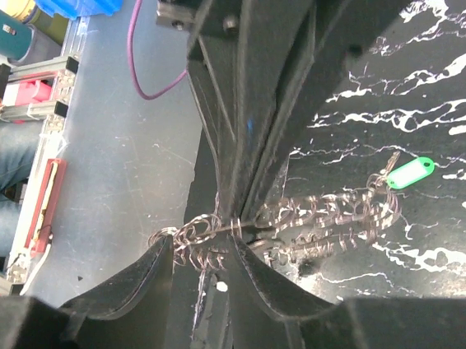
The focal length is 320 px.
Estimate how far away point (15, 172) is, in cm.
92.2
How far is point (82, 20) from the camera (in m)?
0.778
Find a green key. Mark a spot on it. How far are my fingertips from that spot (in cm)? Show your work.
Where the fingertips would meet: pixel (199, 243), depth ≈ 14.9 cm
Green key: pixel (415, 170), depth ≈ 35.7 cm
Forward = object depth - fingertip depth = 35.7 - 14.9 = 20.8 cm
Right of the fingertips ≈ 23.9 cm
Down from the fingertips ≈ -5.3 cm
Distance = √(forward² + right² + down²) = √(20.8² + 23.9² + (-5.3)²) = 32.1 cm
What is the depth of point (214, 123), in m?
0.154
